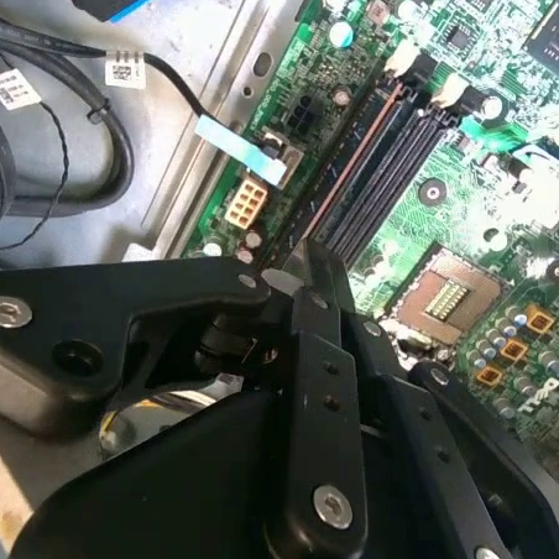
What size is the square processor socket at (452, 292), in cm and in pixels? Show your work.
True size ≈ 4.0 cm
Edge pixels: (423, 332), (473, 265)
Size in the image = sqrt((473 - 423)^2 + (332 - 265)^2) = 84 px
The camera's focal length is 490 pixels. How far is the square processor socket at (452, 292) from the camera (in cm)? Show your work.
Distance = focal length * true size / size in the image = 490 * 4.0 / 84 = 23.3 cm
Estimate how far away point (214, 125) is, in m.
0.176
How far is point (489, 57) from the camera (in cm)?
18.2
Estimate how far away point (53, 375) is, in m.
0.064
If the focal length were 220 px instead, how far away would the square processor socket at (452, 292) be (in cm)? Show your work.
Distance = focal length * true size / size in the image = 220 * 4.0 / 84 = 10.5 cm
